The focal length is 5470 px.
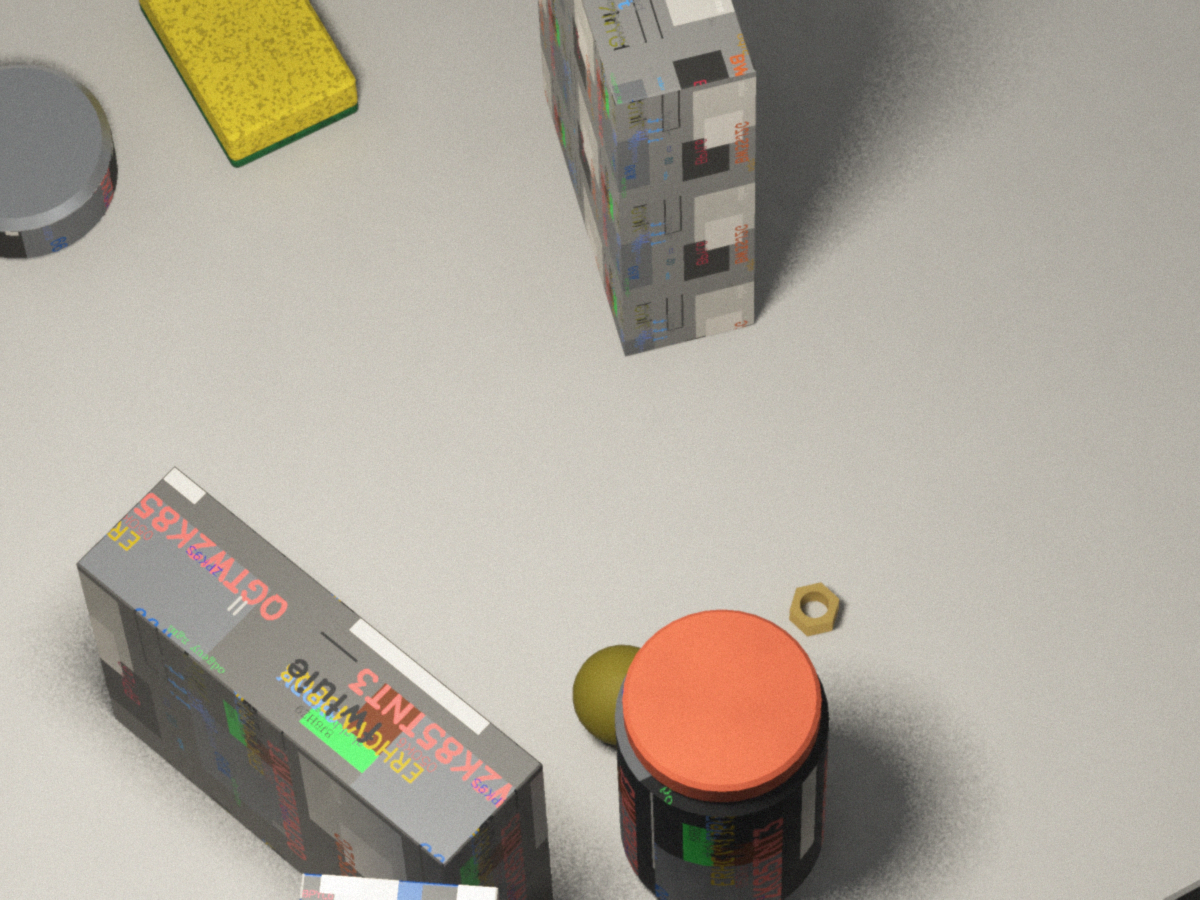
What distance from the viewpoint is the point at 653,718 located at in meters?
2.192

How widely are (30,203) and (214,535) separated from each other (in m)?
0.272

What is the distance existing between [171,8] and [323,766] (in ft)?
1.492

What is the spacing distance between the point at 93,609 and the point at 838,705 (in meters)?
0.329

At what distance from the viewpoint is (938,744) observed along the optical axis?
7.655ft

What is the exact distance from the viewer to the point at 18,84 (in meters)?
2.447

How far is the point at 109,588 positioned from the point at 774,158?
424 mm

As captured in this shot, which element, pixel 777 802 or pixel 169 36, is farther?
pixel 169 36

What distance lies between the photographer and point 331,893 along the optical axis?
2.086 metres

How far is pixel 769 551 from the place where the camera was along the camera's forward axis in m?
2.375

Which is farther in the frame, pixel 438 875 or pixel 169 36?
pixel 169 36

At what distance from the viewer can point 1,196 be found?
2.422 m

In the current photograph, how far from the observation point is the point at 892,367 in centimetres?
241.4

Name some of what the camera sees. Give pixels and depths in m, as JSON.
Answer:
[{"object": "jar", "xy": [722, 759], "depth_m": 2.183}]

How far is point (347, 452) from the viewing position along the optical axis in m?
2.401

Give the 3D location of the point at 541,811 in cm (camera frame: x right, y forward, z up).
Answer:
(-2.4, 220.1, -14.6)

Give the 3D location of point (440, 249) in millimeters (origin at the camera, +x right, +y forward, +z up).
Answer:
(-71, 2445, 90)
